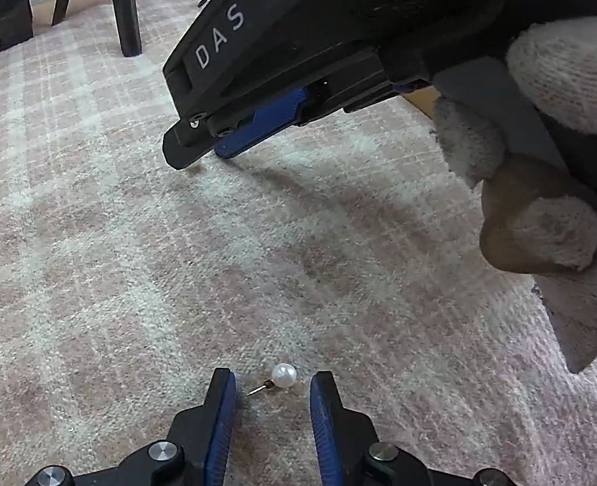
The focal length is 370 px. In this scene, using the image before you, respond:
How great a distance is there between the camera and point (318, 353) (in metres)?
0.13

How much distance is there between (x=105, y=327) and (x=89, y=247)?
0.04 metres

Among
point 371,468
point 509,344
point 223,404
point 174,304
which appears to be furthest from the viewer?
point 509,344

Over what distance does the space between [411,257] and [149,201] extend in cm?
12.3

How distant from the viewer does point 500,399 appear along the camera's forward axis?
0.454 ft

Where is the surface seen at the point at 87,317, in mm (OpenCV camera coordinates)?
(-80, 26, 122)

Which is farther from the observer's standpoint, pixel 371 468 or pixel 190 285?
pixel 190 285

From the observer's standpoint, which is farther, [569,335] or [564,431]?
[564,431]

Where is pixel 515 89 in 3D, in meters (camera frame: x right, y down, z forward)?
(0.050, -0.037, 0.070)

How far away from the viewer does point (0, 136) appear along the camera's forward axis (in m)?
0.16

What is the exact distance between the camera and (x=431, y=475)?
0.210ft

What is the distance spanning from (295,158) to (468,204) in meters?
0.10

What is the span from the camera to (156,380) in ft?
0.38

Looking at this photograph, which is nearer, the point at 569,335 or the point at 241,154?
the point at 569,335

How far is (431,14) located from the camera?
6.8 centimetres

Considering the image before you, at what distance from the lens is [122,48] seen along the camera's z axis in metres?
0.23

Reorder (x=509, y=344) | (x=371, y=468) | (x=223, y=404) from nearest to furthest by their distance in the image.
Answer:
1. (x=371, y=468)
2. (x=223, y=404)
3. (x=509, y=344)

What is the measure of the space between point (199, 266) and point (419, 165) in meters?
0.14

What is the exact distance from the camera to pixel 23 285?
12.2cm

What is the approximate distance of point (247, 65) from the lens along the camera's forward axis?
0.268 ft

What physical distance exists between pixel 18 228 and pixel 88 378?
82mm

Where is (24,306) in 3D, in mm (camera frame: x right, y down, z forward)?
(-109, 22, 117)

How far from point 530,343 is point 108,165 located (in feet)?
0.76
